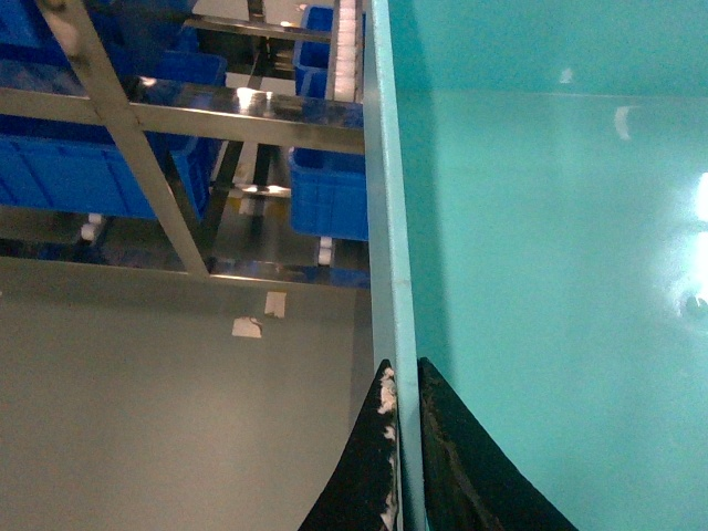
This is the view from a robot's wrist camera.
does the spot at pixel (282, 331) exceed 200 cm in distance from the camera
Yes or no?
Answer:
No.
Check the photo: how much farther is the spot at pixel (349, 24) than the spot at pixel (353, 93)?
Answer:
About 10.6 cm.
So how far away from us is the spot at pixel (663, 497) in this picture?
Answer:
About 17.3 cm.
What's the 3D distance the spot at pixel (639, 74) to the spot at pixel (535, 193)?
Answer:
About 7.9 cm.
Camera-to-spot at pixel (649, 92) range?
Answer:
About 22.5 cm.
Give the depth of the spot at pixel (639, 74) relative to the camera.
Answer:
About 21.3 cm.
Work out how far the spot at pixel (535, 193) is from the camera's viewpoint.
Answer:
About 20.8 cm.
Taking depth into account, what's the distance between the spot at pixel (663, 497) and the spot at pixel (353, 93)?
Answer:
About 44.5 cm.
